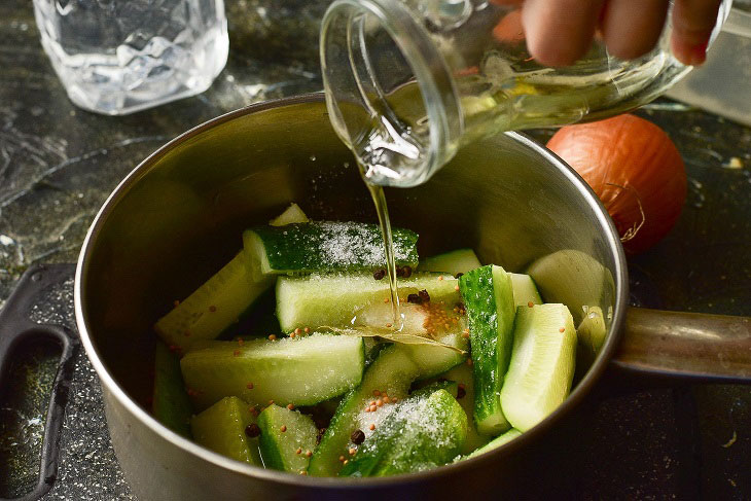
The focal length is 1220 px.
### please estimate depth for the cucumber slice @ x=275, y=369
The cucumber slice @ x=275, y=369 sits about 45.0 cm away.

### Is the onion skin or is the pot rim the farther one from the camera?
That would be the onion skin.

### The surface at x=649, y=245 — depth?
The depth is 54.6 cm.

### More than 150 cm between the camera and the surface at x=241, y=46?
nope

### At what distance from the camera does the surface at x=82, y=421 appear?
47.5 cm or so.

